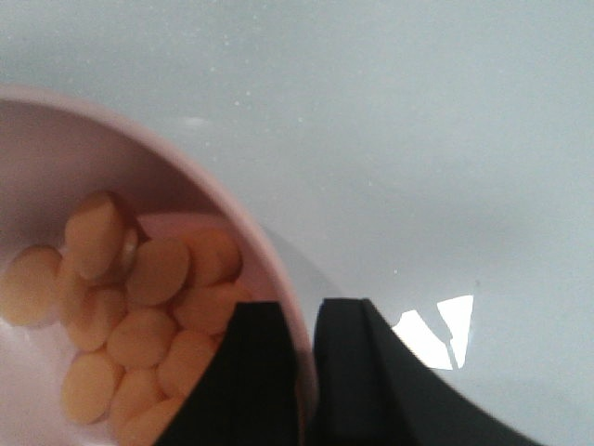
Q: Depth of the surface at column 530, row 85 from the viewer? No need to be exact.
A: 5in
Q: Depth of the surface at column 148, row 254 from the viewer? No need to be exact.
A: 5in
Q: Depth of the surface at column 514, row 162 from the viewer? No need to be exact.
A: 5in
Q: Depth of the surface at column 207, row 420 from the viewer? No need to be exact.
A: 3in
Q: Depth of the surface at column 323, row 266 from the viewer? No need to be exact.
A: 6in
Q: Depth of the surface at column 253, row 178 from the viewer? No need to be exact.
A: 6in
